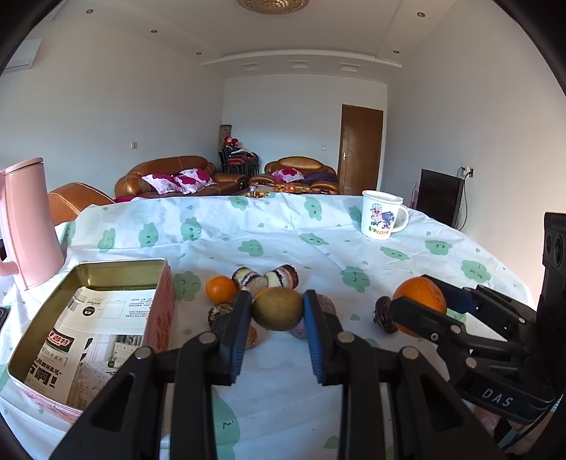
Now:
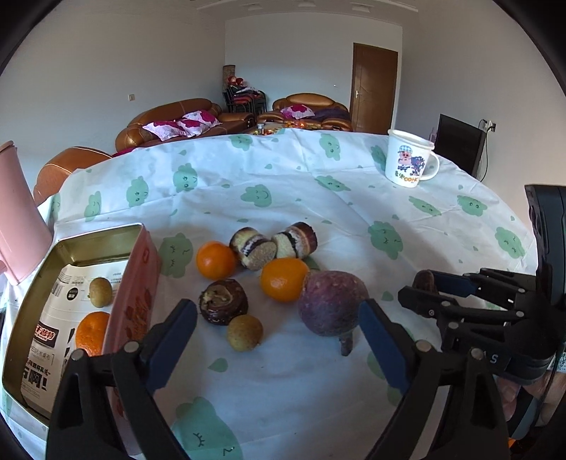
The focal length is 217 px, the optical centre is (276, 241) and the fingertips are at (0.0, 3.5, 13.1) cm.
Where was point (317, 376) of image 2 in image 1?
[298, 369]
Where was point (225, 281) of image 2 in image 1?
[229, 302]
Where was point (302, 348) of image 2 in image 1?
[286, 350]
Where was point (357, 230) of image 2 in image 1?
[332, 273]
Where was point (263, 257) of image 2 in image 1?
[257, 288]
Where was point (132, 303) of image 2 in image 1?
[160, 315]
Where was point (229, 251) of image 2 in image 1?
[231, 282]
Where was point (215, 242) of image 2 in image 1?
[221, 275]
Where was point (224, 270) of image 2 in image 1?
[228, 296]
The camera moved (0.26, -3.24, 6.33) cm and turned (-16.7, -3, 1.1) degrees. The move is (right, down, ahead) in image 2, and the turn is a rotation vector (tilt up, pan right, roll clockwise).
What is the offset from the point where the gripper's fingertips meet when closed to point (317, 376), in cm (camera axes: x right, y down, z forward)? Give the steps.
Match in image 1: (298, 369)
Lens distortion: large, but it mostly cancels out here
Without the rotation = (298, 369) rotated by (16.7, 3, -1.1) degrees = (308, 294)
Parallax in y = 294 − 376 = -82 px
Pixels from centre = 294 − 241 = 53 px
Depth = (focal length × move down − pixels from centre × move ahead) ÷ parallax = (217 × (-3.24) − 53 × 6.33) ÷ (-82) = (-703.08 − 335.49) ÷ (-82) = -1038.57 ÷ (-82) = 12.7 cm
Right of the camera ≈ 2.8 cm
Down from the camera ≈ 9.3 cm
From the fingertips = (right, down, depth) − fingertips = (2.8, 9.3, 12.7) − (0.0, 3.5, 13.1) = (2.8, 5.8, -0.4) cm
Would the fingertips close on that exact spot? no
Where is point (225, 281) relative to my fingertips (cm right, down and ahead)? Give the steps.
Match in image 1: (229, 302)
Lens distortion: small
Without the rotation = (229, 302) rotated by (16.7, 3, -1.1) degrees = (243, 238)
Parallax in y = 238 − 281 = -43 px
Pixels from centre = 238 − 241 = -3 px
Depth = (focal length × move down − pixels from centre × move ahead) ÷ parallax = (217 × (-3.24) − (-3) × 6.33) ÷ (-43) = (-703.08 − (-18.99)) ÷ (-43) = -684.09 ÷ (-43) = 15.9 cm
Right of the camera = (x − centre x) × depth ÷ focal length = (225 − 276) × 15.9 ÷ 217 = -3.7 cm
Down from the camera = (y − centre y) × depth ÷ focal length = (281 − 241) × 15.9 ÷ 217 = 2.9 cm
From the fingertips = (right, down, depth) − fingertips = (-3.7, 2.9, 15.9) − (0.0, 3.5, 13.1) = (-3.7, -0.6, 2.8) cm
Would the fingertips close on that exact spot? no
